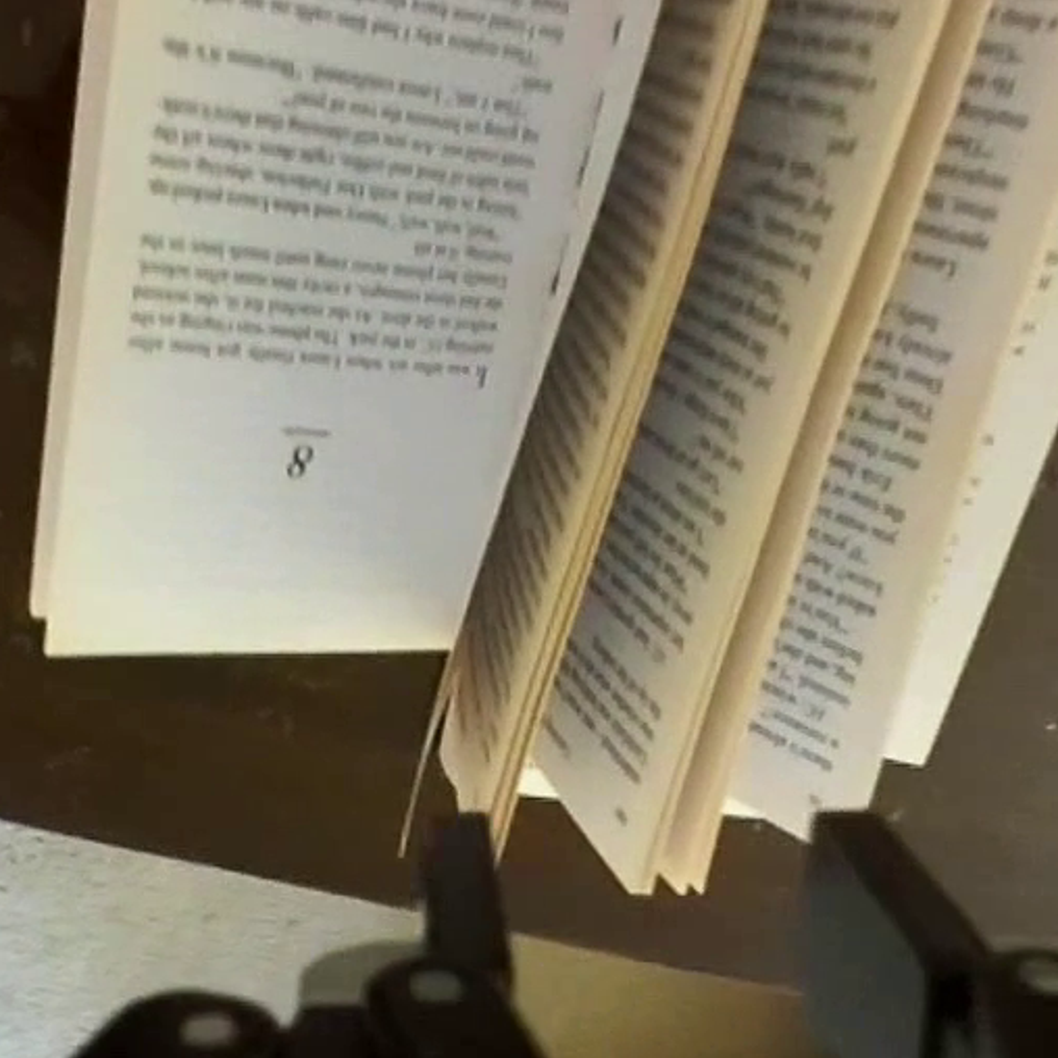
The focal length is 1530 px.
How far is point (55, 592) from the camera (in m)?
0.353
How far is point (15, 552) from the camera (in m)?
0.364
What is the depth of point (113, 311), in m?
0.333
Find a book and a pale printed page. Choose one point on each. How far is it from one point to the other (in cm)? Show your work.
Book: pixel (594, 261), depth ≈ 33.1 cm
Pale printed page: pixel (353, 101), depth ≈ 31.4 cm
Offset in the image plane ≈ 5.9 cm
Depth offset = 33.1 − 31.4 = 1.7 cm
Total distance = √(offset in the image plane² + depth offset²) = √(5.9² + 1.7²) = 6.1 cm
